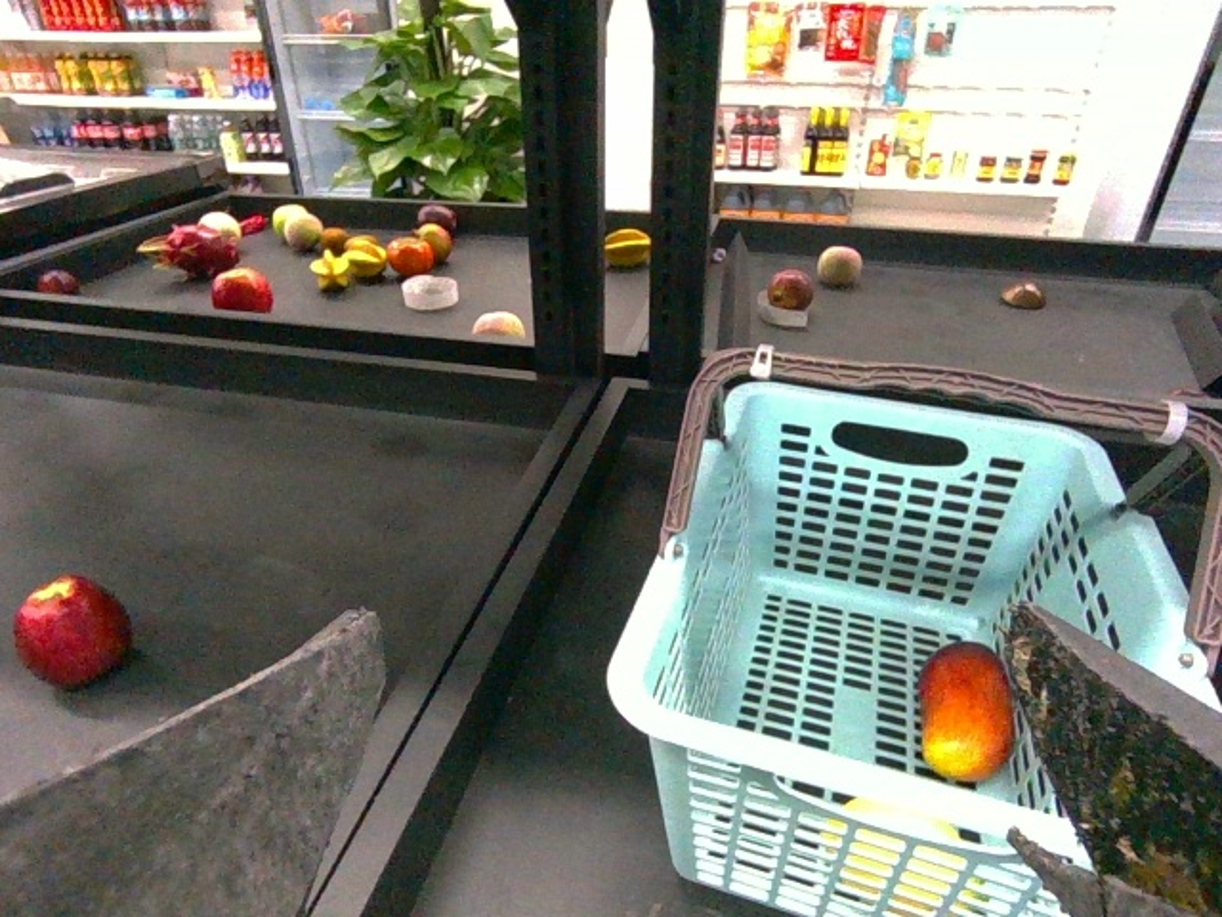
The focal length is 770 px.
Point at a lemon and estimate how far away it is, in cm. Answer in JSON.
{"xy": [892, 841], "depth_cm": 36.1}
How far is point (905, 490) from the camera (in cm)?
64.8
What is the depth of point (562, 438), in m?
0.869
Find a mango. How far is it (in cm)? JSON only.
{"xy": [969, 709], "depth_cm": 53.3}
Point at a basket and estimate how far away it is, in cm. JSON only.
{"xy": [802, 480], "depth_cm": 67.2}
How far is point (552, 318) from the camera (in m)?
0.938
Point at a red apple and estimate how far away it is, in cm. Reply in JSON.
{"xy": [75, 633], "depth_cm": 60.6}
